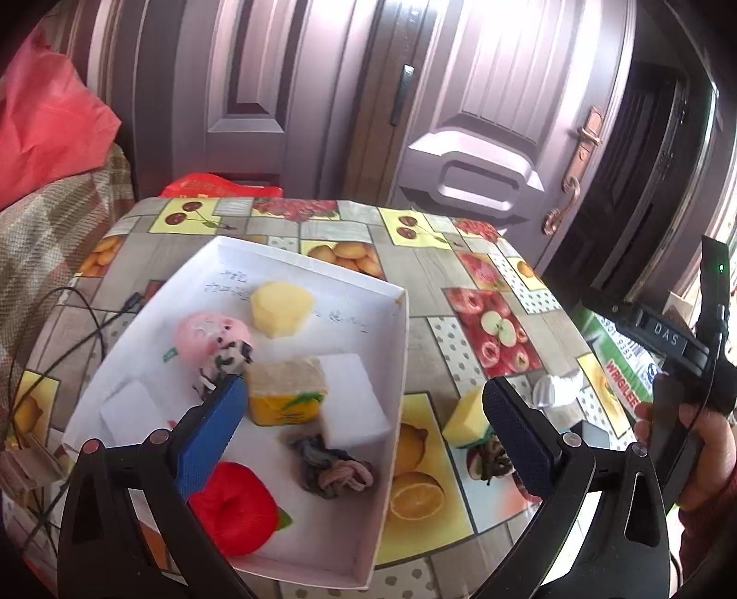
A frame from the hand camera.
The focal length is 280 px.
Is the black-and-white cloth at pixel [226, 360] in excess of 44 cm from the lens?
nope
What distance separates the yellow sponge puck at pixel [282, 310] from the grey-pink scrunchie at pixel [332, 472]?
About 17 cm, straight-line.
Pick the farther one: the white box at pixel [399, 360] or the red ball at pixel [236, 508].
The white box lies farther out.
Say the depth of the pink plush at pixel [207, 335].
22 cm or so.
How much farther from the viewer is the yellow sponge puck at pixel [282, 310] than the grey-pink scrunchie at pixel [332, 472]?
Looks like 11 cm.
please estimate depth for the yellow-brown sponge block at pixel [288, 386]
17 cm.
Range to the point at [453, 383]?
Its depth is about 30 cm.
How much distance separates the camera from the point at [549, 307]?
Looks like 45 cm.
